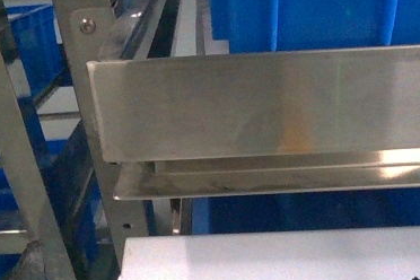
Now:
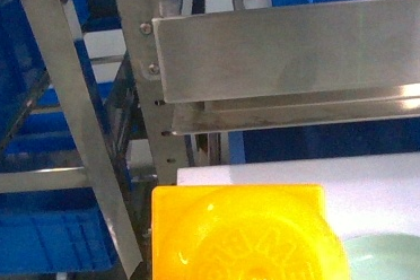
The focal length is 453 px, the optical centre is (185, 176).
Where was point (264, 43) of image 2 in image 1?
[220, 96]
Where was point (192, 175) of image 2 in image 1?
[141, 245]
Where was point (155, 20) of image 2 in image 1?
[90, 64]
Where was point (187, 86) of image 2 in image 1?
[130, 142]
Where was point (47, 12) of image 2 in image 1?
out of view
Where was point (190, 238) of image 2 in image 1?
moved
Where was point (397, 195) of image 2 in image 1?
[379, 278]
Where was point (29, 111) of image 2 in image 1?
out of view
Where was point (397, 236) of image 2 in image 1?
out of view
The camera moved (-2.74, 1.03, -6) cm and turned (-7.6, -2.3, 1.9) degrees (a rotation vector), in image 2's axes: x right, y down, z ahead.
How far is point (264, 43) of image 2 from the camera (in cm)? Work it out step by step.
In image 1: (220, 96)
Lens distortion: small
With the camera's turn undone = (220, 96) rotated by (7.6, 2.3, -1.9) degrees = (236, 30)
Shift in x = 236 - 264 = -28 px
Pixels from centre = 236 - 185 = 51 px
Depth = (focal length * move right - pixels from centre * move ahead) / shift = (453 * (-2.74) - 51 * (-6)) / (-28) = (-1241.22 - (-306)) / (-28) = -935.22 / (-28) = 33.4 cm
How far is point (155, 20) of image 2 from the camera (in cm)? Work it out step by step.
In image 1: (90, 64)
Lens distortion: small
With the camera's turn undone = (90, 64) rotated by (7.6, 2.3, -1.9) degrees = (100, 2)
Shift in x = 100 - 155 = -55 px
Pixels from centre = 100 - 185 = -85 px
Depth = (focal length * move right - pixels from centre * move ahead) / shift = (453 * (-2.74) - (-85) * (-6)) / (-55) = (-1241.22 - 510) / (-55) = -1751.22 / (-55) = 31.8 cm
